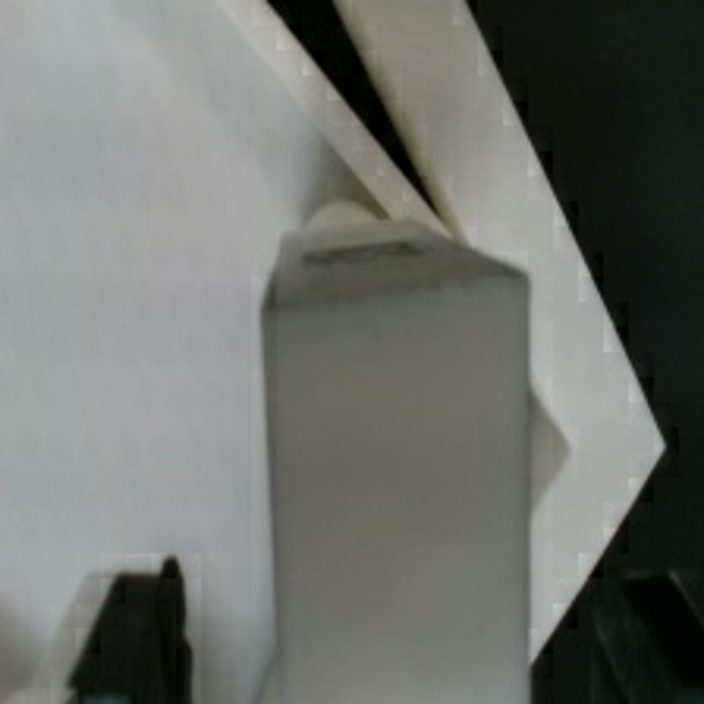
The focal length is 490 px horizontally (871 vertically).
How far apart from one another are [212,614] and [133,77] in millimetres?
93

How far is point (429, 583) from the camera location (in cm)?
5.5

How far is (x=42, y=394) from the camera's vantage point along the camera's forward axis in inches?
5.78

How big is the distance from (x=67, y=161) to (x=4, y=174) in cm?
1.8

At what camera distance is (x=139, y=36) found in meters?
0.137

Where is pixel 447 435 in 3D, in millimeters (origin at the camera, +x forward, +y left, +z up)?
(53, -10, -5)

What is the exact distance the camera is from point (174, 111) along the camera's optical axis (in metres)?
0.140

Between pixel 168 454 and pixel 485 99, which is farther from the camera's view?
pixel 168 454

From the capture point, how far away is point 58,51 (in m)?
0.136

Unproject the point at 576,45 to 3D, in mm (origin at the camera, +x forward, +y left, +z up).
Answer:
(146, -64, 50)

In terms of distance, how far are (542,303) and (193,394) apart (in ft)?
0.329

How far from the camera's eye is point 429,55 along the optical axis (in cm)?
11.8

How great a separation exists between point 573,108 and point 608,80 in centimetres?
1.1

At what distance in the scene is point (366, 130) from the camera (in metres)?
0.131

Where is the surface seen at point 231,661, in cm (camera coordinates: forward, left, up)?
(16.0, 4.1, -5.7)

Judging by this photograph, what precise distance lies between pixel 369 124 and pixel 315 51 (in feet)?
0.061

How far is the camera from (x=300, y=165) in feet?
0.471

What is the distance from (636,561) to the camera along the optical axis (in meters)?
0.169

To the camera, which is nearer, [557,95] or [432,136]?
[432,136]

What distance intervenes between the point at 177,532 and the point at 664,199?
0.530 feet

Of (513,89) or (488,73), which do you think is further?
(513,89)
